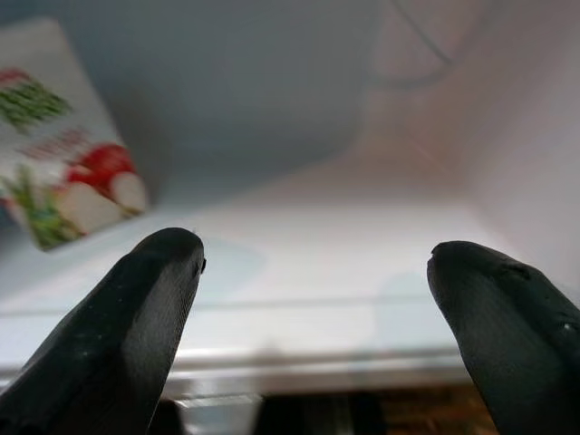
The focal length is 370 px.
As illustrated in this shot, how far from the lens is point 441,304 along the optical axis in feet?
0.318

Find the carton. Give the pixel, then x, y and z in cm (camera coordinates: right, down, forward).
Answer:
[53, 145], at (-12.7, -3.7, 19.4)

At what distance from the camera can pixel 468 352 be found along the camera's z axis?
0.085 m

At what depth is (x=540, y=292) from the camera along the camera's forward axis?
0.224ft

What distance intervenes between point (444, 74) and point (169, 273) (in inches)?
9.90

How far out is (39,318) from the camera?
0.181 metres

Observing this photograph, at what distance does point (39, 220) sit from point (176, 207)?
0.077m

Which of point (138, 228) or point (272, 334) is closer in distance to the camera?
point (272, 334)

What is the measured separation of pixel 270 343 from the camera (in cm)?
17.5

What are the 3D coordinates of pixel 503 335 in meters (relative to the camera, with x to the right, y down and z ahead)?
(0.041, 0.024, 0.071)

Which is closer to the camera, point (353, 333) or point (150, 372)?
point (150, 372)

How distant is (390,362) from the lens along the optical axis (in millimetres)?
168

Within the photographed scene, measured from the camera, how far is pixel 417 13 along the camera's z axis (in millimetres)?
248

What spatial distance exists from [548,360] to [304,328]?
12.9cm

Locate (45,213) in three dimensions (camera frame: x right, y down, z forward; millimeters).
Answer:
(-135, 0, 201)

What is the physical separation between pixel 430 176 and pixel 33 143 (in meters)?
0.250

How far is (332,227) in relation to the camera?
0.237 metres

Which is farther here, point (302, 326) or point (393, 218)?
point (393, 218)
